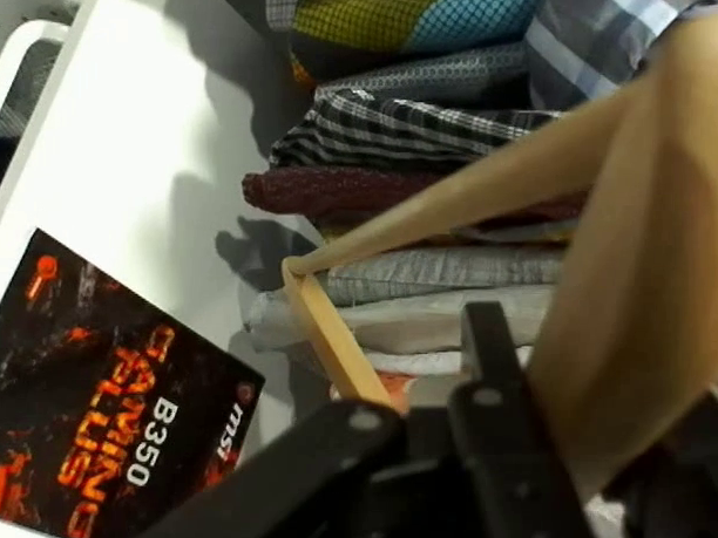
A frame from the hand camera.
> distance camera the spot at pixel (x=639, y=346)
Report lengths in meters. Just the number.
0.095
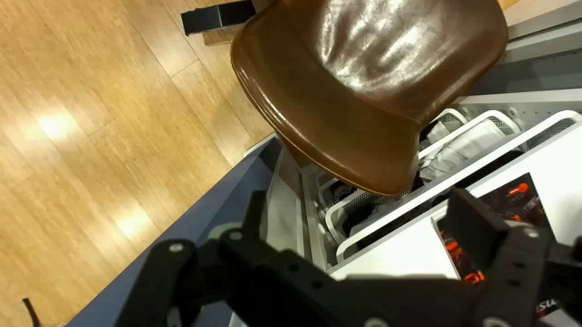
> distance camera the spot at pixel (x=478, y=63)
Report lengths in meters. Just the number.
0.835
